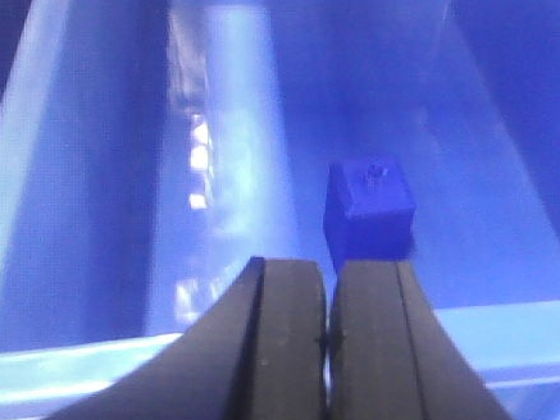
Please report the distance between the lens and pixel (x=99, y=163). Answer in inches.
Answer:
around 14.8 inches
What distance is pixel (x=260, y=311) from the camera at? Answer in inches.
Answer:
around 4.2 inches
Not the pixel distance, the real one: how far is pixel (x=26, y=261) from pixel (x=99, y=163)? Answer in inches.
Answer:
around 5.1 inches
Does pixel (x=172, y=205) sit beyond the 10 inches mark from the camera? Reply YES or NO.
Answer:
YES
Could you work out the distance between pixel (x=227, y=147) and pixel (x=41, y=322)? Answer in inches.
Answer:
around 10.0 inches
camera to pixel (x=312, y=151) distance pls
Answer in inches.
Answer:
around 19.6 inches
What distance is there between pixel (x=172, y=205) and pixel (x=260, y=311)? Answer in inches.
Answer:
around 14.2 inches
